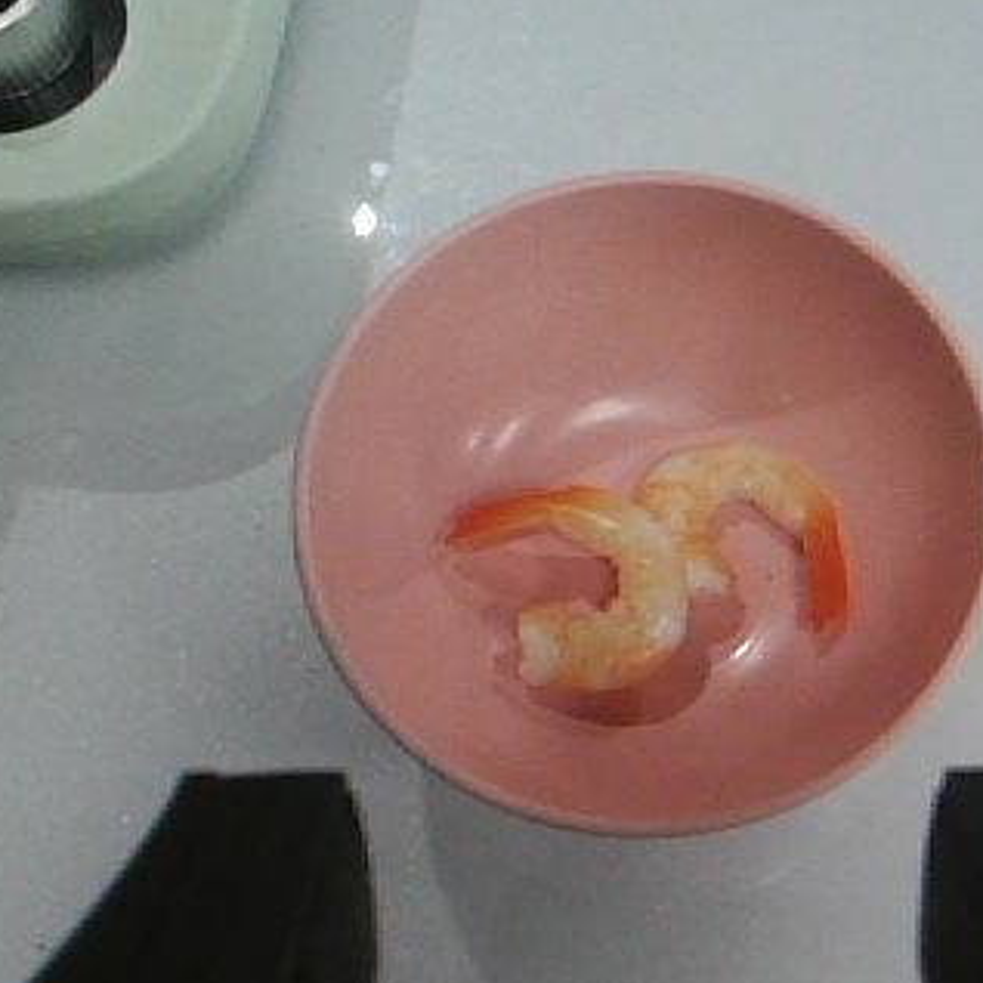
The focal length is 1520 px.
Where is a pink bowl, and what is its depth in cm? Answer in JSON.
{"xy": [610, 323], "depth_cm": 34.1}
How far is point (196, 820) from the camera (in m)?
0.102
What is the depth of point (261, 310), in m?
0.375
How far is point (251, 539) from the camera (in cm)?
35.3
